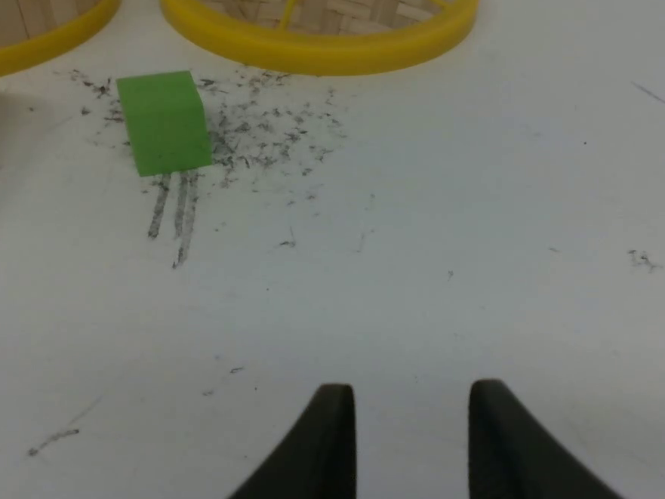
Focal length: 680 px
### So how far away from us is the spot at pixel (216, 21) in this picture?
0.416 m

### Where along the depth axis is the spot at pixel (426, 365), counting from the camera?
0.258 m

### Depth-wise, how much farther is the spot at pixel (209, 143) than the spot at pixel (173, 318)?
0.062 m

